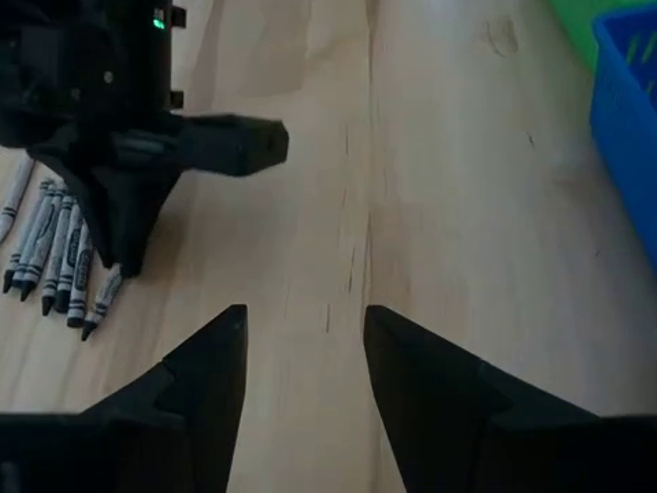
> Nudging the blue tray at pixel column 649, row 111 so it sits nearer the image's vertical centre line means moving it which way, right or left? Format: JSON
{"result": "left"}
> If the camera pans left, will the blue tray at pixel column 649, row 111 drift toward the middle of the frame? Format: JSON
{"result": "no"}
